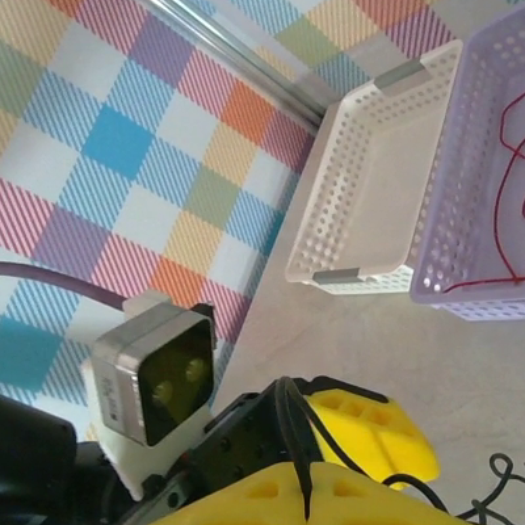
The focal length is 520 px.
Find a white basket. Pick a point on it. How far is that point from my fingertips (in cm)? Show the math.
Where the fingertips would meet: pixel (306, 491), depth ≈ 9.3 cm
White basket: pixel (358, 236), depth ≈ 71.6 cm
Ahead = object depth − fingertip depth = 71.6 − 9.3 = 62.3 cm
Right of the fingertips ≈ 8.2 cm
Down from the fingertips ≈ -11.9 cm
Straight-line distance = √(ahead² + right² + down²) = √(62.3² + 8.2² + (-11.9)²) = 64.0 cm
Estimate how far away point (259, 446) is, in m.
0.233
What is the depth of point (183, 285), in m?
0.865
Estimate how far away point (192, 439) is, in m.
0.222
